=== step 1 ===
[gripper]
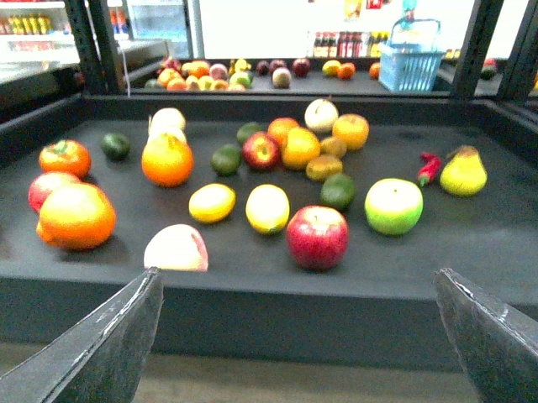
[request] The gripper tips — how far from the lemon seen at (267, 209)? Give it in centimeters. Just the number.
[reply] 40.4
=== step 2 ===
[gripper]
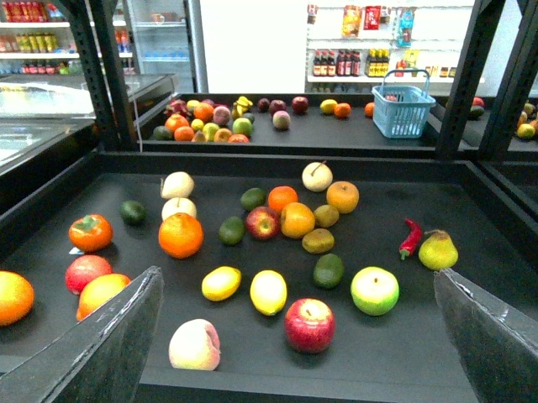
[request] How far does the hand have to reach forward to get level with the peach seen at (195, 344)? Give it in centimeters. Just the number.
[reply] 24.1
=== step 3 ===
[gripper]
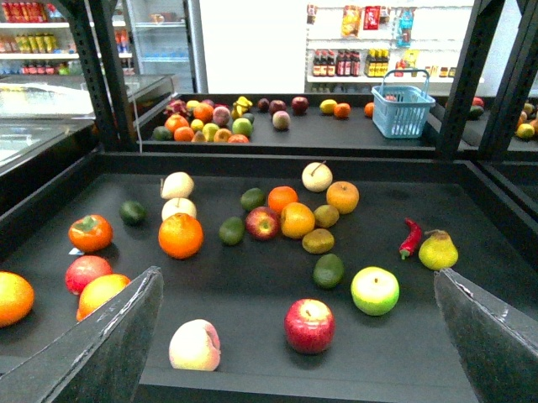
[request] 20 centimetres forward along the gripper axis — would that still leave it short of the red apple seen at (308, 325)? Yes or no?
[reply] yes
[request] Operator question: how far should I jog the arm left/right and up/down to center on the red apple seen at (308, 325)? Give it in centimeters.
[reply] right by 5.2, down by 34.6
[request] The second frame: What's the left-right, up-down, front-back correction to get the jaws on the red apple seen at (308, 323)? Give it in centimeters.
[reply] right by 5.3, down by 34.6, forward by 27.9
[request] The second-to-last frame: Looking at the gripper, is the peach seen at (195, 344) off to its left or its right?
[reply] left
